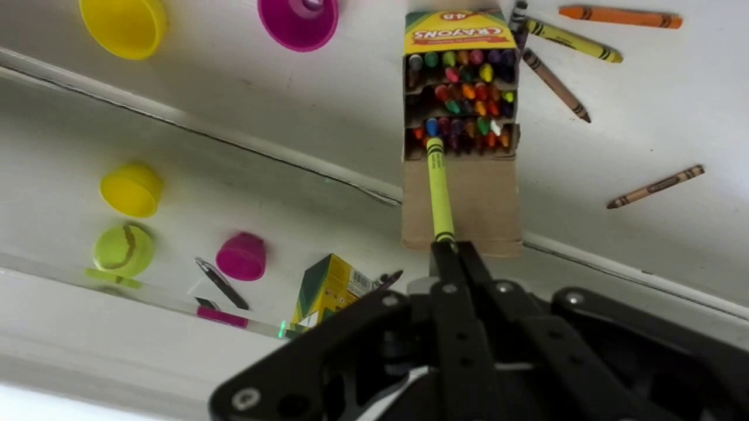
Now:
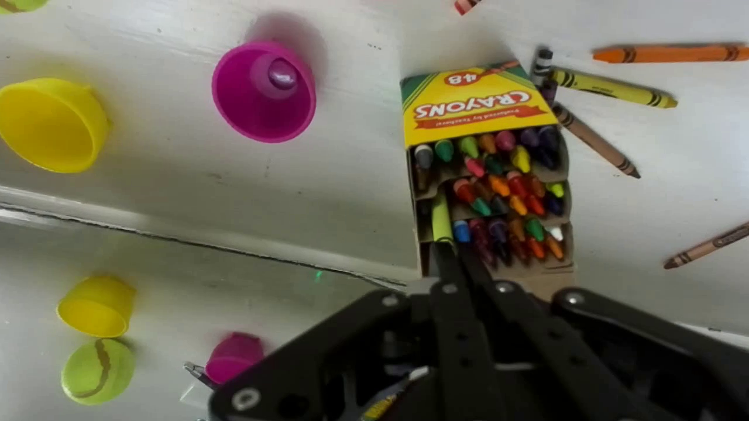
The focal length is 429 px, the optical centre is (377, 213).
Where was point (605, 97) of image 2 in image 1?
[566, 48]
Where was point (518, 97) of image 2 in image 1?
[493, 30]
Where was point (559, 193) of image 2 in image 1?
[510, 99]
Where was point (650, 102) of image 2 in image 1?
[601, 55]
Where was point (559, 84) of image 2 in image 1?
[530, 31]
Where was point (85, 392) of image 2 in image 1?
[113, 264]
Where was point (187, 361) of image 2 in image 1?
[198, 256]
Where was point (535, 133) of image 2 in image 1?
[499, 53]
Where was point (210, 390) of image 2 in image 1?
[214, 286]
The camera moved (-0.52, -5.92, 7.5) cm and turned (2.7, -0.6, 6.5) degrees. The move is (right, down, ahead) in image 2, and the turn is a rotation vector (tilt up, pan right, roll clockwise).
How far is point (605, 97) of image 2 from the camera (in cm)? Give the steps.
Same point in image 1: (566, 48)
Lens distortion: small
Corrected for the turn = (566, 48) rotated by (-2.7, 0.6, -6.5) degrees = (549, 50)
Parallax in x = 549 − 605 = -56 px
Pixels from centre = 549 − 377 = 172 px
Depth = (focal length × move right − pixels from centre × move ahead) / parallax = (429 × (-0.52) − 172 × 7.5) / (-56) = (-223.08 − 1290) / (-56) = -1513.08 / (-56) = 27.0 cm
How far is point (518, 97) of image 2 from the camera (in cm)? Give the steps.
Same point in image 1: (493, 30)
Lens distortion: small
Corrected for the turn = (493, 30) rotated by (-2.7, 0.6, -6.5) degrees = (476, 41)
Parallax in y = 41 − 97 = -56 px
Pixels from centre = 41 − 213 = -172 px
Depth = (focal length × move down − pixels from centre × move ahead) / parallax = (429 × (-5.92) − (-172) × 7.5) / (-56) = (-2539.68 − (-1290)) / (-56) = -1249.68 / (-56) = 22.3 cm
